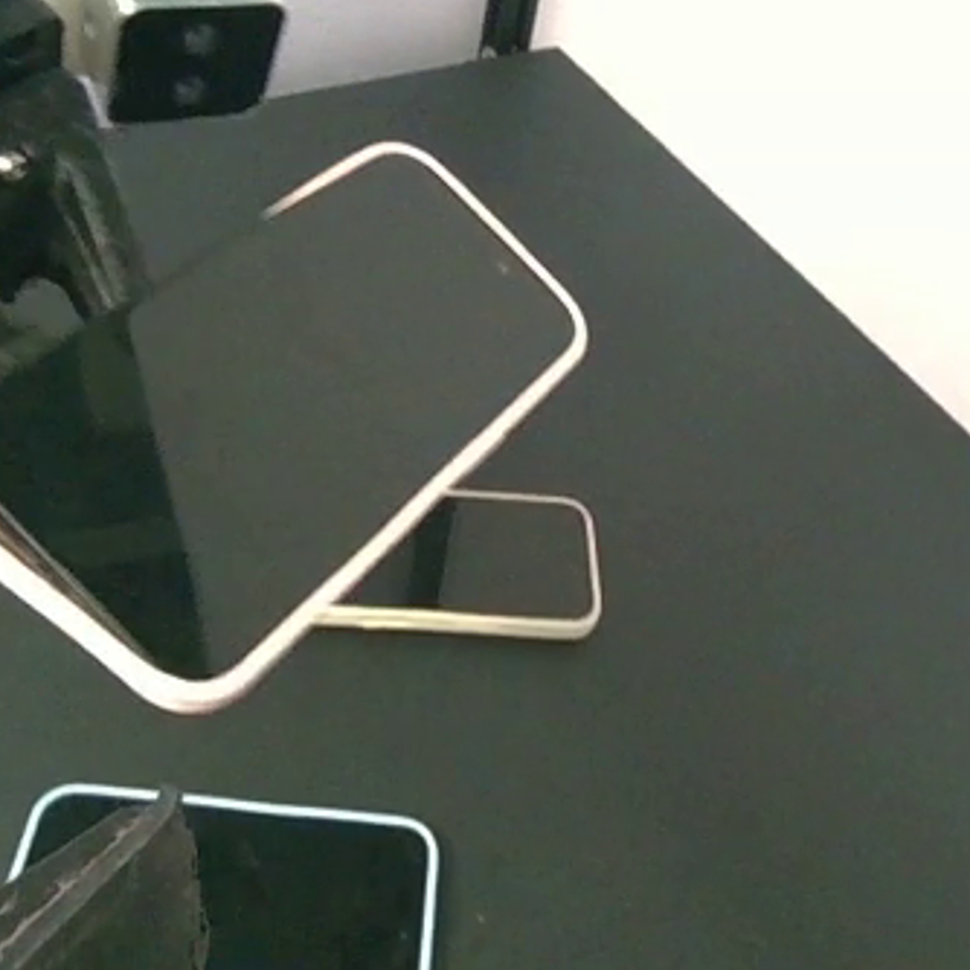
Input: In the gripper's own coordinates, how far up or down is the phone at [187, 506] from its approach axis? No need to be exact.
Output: Down: 3 cm.
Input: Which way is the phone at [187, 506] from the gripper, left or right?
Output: Left.
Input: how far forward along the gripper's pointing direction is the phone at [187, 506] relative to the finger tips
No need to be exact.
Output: 12 cm.
